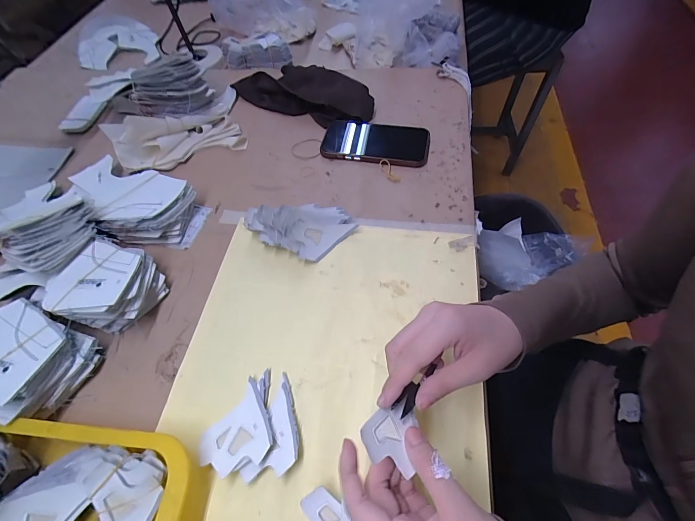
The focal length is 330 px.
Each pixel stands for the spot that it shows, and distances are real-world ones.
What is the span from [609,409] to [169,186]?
1.911 ft

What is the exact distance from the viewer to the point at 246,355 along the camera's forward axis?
1.165 ft

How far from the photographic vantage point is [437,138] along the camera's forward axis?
0.503m

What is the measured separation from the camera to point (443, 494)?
208mm

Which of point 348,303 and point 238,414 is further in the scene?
point 348,303

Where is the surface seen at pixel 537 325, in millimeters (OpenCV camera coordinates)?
(164, 56, 281)

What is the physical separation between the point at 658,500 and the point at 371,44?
815 millimetres

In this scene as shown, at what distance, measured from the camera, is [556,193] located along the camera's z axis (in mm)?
1463

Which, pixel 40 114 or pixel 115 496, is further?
pixel 40 114

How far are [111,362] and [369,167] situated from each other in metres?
0.410

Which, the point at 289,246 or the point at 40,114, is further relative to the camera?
the point at 40,114

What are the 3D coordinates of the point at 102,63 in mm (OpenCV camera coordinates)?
(-565, -455, 752)

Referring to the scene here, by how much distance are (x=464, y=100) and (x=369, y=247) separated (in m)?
0.340

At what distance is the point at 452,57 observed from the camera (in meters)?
0.620

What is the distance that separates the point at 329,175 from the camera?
1.600 ft

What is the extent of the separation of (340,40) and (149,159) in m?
0.524

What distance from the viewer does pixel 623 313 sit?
375 millimetres

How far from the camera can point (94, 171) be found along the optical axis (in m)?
0.495

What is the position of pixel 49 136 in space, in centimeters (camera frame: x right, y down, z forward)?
(-53.4, -22.3, 58.5)

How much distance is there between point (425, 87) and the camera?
0.588 metres

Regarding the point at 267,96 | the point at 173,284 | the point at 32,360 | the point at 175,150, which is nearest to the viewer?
the point at 32,360

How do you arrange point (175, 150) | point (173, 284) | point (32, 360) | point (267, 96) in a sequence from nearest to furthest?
point (32, 360) → point (173, 284) → point (175, 150) → point (267, 96)

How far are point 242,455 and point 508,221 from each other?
89.9 centimetres
